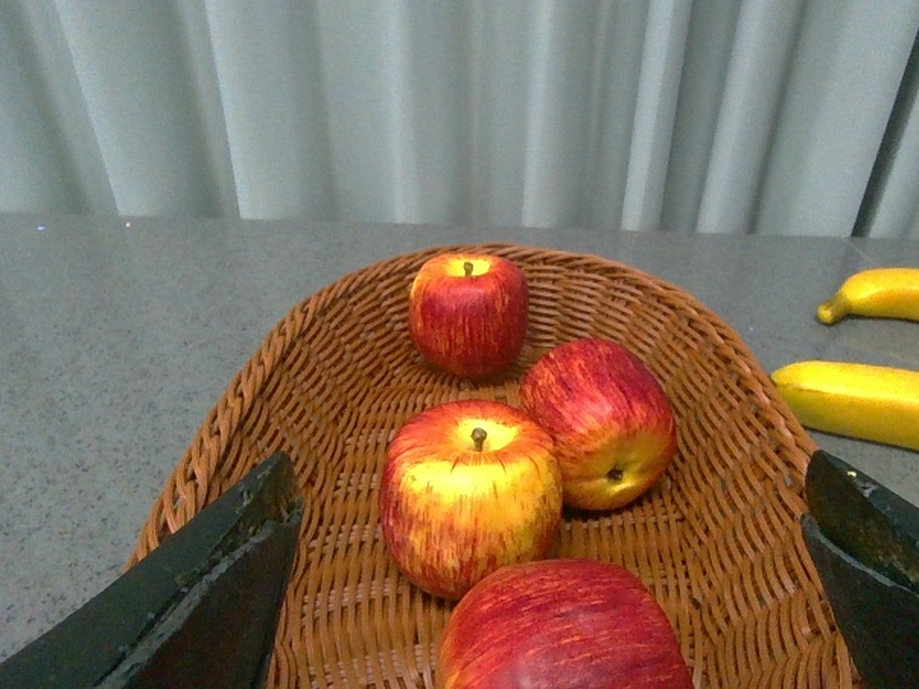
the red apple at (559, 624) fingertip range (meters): 0.078
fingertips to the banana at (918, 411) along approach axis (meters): 0.181
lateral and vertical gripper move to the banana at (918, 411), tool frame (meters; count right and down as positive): [0.224, 0.129]
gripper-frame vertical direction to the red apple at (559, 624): down
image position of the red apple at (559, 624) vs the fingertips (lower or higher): lower
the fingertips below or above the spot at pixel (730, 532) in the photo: above
